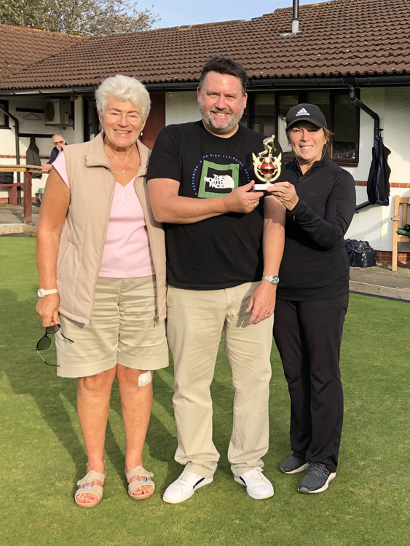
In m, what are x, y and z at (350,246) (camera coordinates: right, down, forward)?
(2.29, -0.42, 10.38)

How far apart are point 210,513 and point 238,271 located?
115cm

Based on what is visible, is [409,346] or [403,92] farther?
[403,92]

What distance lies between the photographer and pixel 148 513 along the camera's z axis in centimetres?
312

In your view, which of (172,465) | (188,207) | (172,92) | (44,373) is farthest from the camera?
(172,92)

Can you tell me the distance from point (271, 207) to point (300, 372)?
37.3 inches

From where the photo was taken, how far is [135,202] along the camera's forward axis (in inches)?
123

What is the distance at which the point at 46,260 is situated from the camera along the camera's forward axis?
309 centimetres

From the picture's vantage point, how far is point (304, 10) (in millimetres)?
16141

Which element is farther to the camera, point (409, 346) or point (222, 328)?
point (409, 346)

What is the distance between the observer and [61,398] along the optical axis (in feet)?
15.1

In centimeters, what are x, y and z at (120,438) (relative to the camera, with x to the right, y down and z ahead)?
(-51, 100, 398)

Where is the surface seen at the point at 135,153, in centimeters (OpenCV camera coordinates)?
(-33, -58, 320)

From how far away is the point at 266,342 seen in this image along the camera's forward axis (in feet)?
10.9

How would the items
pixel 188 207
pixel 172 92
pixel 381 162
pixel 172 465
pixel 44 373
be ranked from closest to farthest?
pixel 188 207 → pixel 172 465 → pixel 44 373 → pixel 381 162 → pixel 172 92

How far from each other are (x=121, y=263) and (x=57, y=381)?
212 centimetres

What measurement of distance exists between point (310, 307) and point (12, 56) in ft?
65.4

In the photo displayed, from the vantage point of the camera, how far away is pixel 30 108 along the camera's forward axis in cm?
1981

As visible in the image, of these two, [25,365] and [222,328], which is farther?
[25,365]

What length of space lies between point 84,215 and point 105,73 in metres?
14.4

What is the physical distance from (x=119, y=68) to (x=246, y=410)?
1475cm

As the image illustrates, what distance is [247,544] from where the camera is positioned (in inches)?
113

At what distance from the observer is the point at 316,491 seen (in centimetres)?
329
